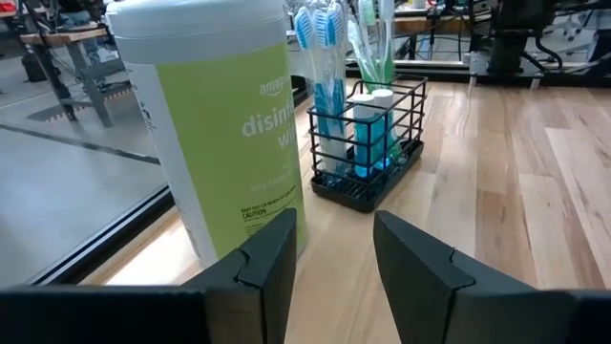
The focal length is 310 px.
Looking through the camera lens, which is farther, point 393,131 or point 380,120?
point 393,131

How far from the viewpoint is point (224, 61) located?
16.9 centimetres

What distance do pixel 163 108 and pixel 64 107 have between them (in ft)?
11.91

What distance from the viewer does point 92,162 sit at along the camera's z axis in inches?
82.88

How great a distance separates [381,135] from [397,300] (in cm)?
23.7

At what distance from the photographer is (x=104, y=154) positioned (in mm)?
2201

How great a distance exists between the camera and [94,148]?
2.30 metres

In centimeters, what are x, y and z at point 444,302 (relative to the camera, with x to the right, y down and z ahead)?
(2.7, 2.5, 6.1)

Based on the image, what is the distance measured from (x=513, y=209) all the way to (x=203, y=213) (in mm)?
272

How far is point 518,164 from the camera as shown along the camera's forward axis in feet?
1.12

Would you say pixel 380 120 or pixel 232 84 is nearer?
pixel 232 84

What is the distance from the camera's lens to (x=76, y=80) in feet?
9.34

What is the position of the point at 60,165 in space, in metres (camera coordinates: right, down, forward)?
(-1.709, -0.064, 2.116)

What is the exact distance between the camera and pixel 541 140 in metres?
0.38

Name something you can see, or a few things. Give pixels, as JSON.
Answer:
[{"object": "small blue bottle", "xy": [368, 135]}]

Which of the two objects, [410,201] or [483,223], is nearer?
[483,223]

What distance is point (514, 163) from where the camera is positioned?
0.34 meters

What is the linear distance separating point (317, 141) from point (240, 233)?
0.533ft
